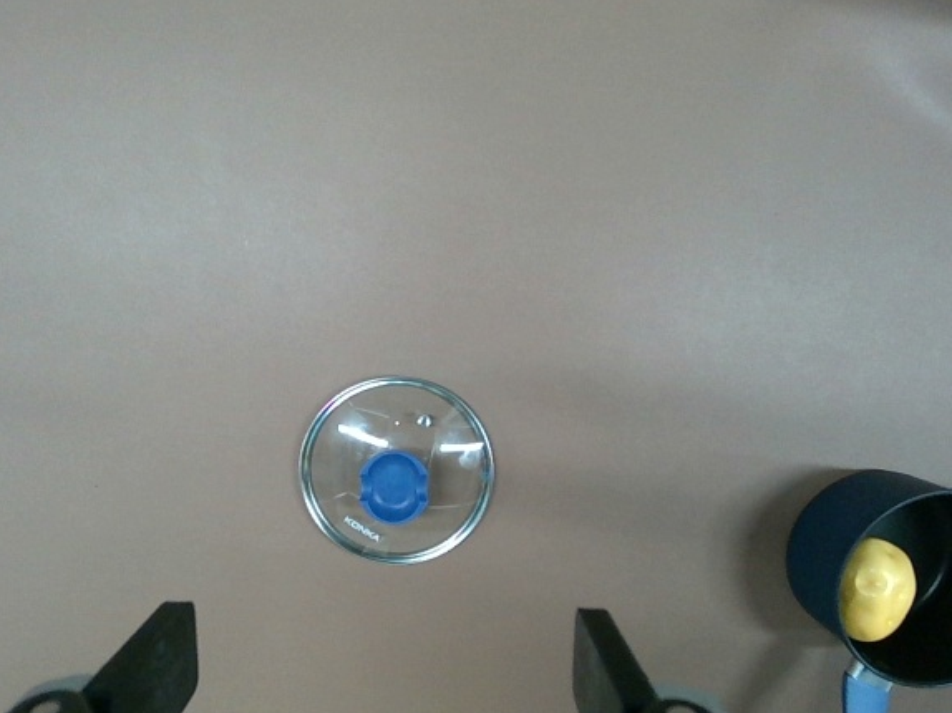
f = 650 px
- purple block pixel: no purple block visible
- can see the lid: true
